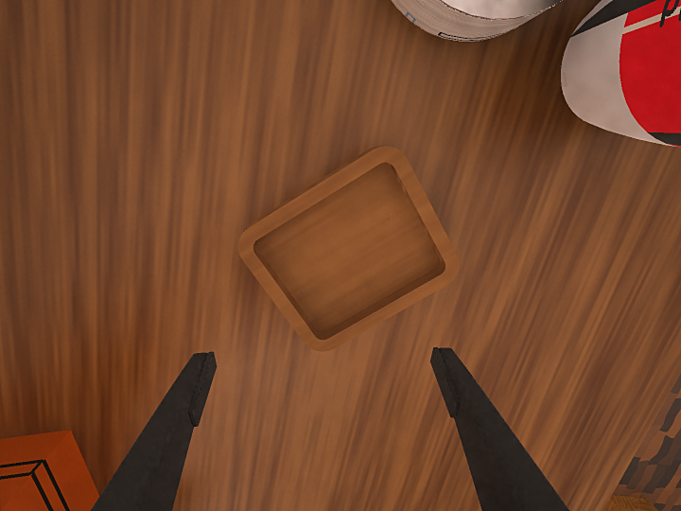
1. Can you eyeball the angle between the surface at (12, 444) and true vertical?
approximately 0 deg
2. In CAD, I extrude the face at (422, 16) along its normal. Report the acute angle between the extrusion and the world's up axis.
approximately 90 deg
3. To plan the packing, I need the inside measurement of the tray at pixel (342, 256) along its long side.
approximately 0.07 metres
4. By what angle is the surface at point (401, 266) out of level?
approximately 0 deg
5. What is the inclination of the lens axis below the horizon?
approximately 72 deg
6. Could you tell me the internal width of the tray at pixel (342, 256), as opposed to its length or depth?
approximately 0.06 metres
